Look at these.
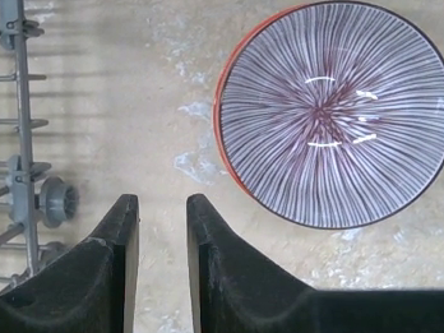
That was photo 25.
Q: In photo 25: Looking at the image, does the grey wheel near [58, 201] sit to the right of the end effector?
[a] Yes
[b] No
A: b
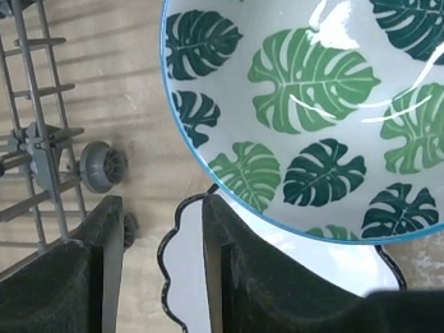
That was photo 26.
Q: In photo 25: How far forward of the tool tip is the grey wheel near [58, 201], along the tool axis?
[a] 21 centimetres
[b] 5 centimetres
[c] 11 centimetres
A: c
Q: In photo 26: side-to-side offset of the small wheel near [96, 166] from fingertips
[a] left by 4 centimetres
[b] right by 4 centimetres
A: a
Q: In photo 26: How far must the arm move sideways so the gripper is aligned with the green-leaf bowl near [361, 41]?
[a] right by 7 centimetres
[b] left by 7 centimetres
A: a
